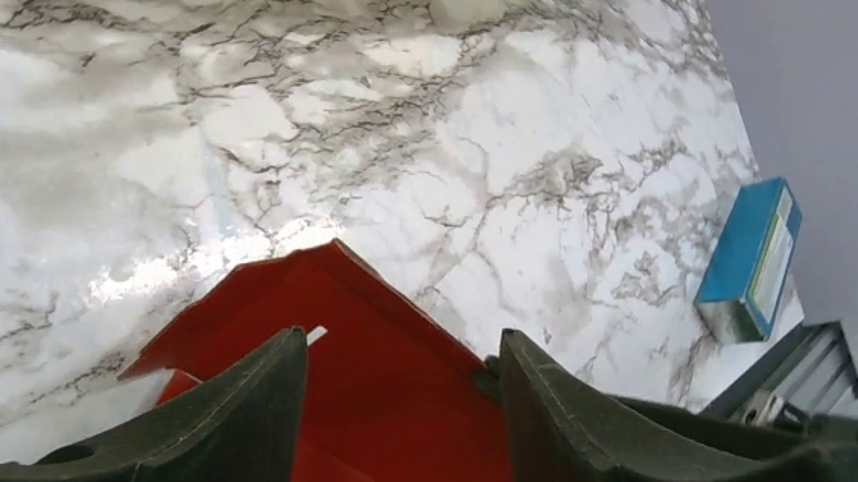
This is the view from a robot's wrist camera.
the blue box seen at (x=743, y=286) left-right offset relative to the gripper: 0.258 metres right.
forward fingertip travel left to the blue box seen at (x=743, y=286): 0.211 metres.
